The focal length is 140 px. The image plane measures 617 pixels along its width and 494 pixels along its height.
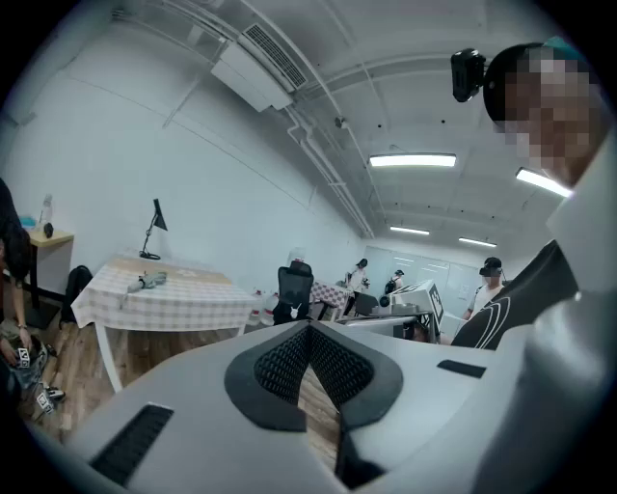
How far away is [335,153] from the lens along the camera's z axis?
2.593 meters

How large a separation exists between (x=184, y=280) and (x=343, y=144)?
335.1 centimetres

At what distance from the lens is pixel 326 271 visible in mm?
3900

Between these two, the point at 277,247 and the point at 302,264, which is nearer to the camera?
the point at 302,264

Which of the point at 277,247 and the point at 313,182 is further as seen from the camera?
the point at 313,182

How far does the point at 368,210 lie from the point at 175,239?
4.928 meters

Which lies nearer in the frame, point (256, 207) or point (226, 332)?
point (226, 332)

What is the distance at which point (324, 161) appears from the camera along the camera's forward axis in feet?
7.199

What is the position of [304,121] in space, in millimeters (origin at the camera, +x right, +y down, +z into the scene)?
(-50, -1736, 1624)

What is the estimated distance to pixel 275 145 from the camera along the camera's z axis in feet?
6.787

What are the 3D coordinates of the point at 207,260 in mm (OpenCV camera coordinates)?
(-1221, 152, 1572)

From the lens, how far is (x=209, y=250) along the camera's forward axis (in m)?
1.583

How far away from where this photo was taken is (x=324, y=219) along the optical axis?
3.485 m

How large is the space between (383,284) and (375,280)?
0.308m

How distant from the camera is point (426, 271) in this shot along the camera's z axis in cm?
399.0

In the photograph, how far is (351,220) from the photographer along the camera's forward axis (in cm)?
478.7

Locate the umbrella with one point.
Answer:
[146,283]

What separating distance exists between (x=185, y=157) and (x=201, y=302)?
1.580m
